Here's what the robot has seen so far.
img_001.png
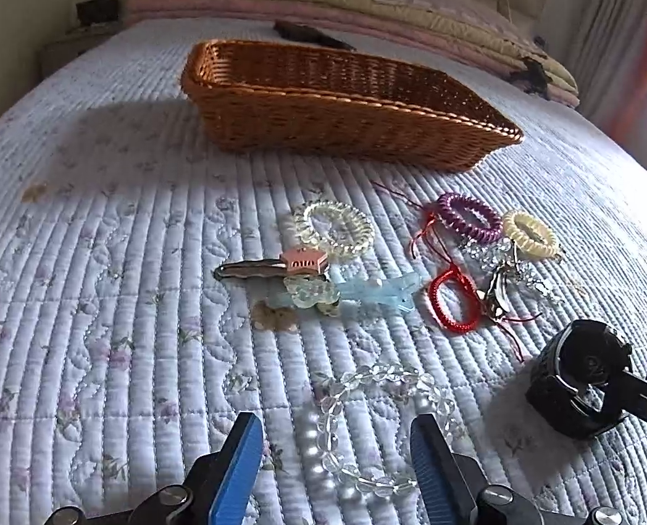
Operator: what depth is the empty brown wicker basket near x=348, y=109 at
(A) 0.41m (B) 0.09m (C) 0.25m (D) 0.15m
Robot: (C) 0.25m
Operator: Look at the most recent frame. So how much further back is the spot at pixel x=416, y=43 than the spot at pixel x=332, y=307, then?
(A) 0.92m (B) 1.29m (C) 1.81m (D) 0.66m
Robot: (A) 0.92m
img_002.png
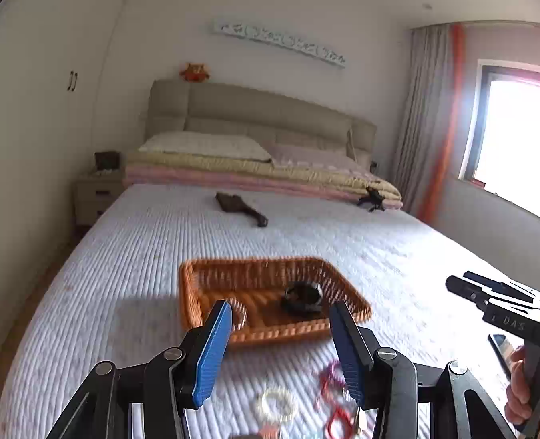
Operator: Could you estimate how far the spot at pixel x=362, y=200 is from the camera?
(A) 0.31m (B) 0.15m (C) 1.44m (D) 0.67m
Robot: (C) 1.44m
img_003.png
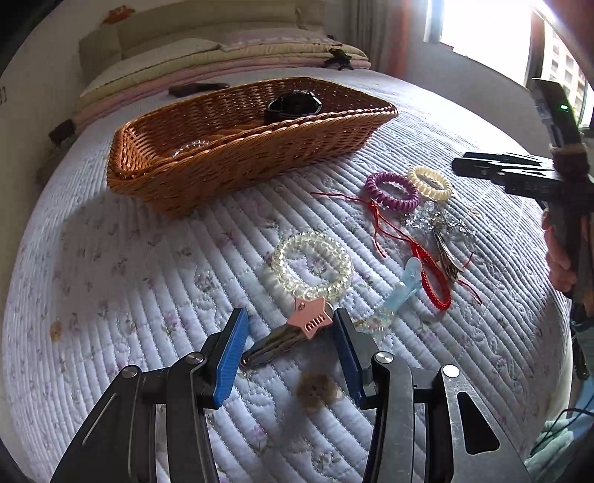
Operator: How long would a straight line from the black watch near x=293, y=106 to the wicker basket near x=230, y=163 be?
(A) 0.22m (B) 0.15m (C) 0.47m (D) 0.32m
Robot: (B) 0.15m
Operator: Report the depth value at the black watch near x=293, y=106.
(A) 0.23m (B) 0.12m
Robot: (A) 0.23m
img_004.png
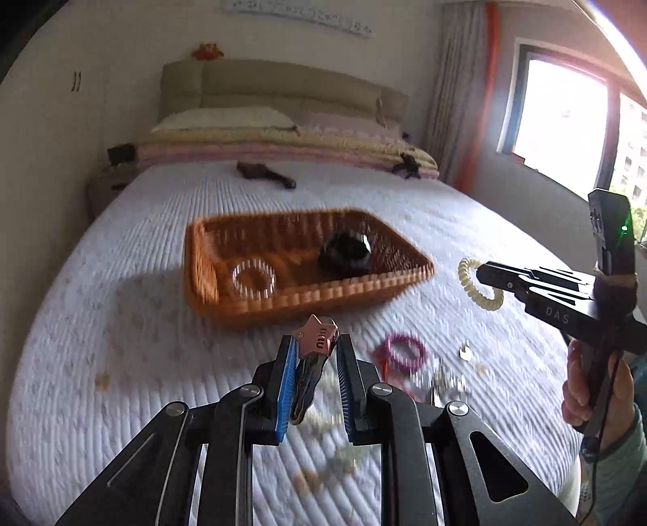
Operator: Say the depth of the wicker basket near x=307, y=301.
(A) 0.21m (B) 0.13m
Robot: (A) 0.21m
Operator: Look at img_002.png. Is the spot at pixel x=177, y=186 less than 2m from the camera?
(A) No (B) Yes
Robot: (B) Yes
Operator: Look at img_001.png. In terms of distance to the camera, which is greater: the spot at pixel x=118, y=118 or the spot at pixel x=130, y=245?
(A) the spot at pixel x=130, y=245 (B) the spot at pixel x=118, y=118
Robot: (B) the spot at pixel x=118, y=118
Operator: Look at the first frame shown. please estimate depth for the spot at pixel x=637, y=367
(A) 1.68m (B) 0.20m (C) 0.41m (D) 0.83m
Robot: (B) 0.20m
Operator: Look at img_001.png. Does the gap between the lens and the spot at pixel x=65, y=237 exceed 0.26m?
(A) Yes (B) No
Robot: (B) No
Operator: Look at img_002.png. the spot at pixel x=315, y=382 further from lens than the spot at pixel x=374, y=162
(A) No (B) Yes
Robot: (A) No
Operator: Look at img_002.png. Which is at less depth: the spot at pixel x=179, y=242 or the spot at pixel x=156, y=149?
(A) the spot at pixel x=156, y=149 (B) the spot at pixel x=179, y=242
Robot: (B) the spot at pixel x=179, y=242
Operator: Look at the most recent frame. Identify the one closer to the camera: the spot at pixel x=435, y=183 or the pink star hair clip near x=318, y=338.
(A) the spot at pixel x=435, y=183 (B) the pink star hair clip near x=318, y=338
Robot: (B) the pink star hair clip near x=318, y=338
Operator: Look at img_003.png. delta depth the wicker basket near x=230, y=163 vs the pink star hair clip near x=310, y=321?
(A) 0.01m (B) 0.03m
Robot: (B) 0.03m
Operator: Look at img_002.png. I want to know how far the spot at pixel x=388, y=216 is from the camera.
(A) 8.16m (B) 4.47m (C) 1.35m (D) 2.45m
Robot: (C) 1.35m
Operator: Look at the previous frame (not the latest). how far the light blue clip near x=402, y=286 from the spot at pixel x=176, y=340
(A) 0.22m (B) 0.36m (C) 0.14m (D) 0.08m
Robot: (C) 0.14m
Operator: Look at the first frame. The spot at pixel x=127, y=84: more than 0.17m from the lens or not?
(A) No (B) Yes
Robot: (B) Yes
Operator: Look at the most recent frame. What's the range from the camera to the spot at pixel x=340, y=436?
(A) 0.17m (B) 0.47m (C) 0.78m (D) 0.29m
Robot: (A) 0.17m
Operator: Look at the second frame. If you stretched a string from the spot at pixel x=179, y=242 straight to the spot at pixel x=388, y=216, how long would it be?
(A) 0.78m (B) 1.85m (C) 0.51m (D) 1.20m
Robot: (D) 1.20m
